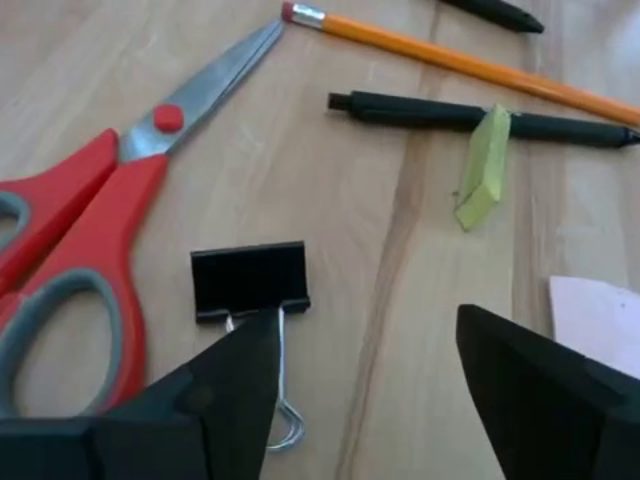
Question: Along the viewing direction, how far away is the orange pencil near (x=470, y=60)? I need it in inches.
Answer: 8

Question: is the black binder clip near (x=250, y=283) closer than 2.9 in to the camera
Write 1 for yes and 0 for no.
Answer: 0

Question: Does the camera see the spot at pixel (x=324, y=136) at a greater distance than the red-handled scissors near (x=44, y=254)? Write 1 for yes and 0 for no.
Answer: 1

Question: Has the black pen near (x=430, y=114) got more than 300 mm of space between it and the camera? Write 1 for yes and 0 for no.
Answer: 0

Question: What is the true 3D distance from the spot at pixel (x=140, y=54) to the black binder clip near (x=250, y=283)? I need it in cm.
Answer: 11

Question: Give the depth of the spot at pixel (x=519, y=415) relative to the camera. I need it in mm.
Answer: 76

